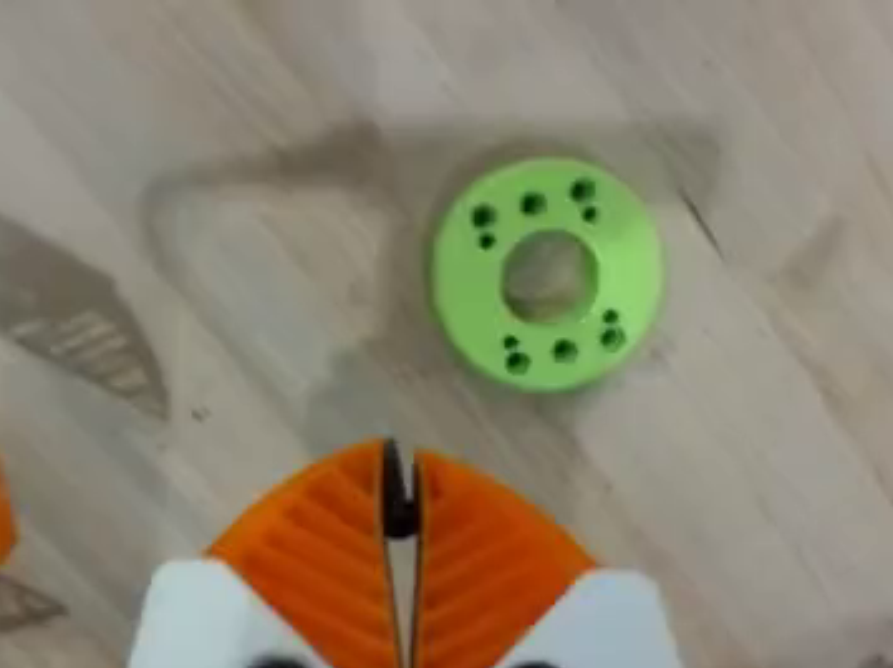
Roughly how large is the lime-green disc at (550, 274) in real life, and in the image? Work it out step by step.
True span ≈ 8.8 cm
Edges: (432, 274), (662, 274)
Span in the image = 662 - 432 = 230 px
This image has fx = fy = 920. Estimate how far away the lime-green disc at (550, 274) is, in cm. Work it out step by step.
Depth = focal length × true span / span in the image = 920 × 8.8 / 230 = 35.2 cm
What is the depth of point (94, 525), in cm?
39.6
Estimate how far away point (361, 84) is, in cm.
34.7
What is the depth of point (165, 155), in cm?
35.3
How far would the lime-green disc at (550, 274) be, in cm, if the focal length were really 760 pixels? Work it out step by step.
Depth = focal length × true span / span in the image = 760 × 8.8 / 230 = 29.1 cm
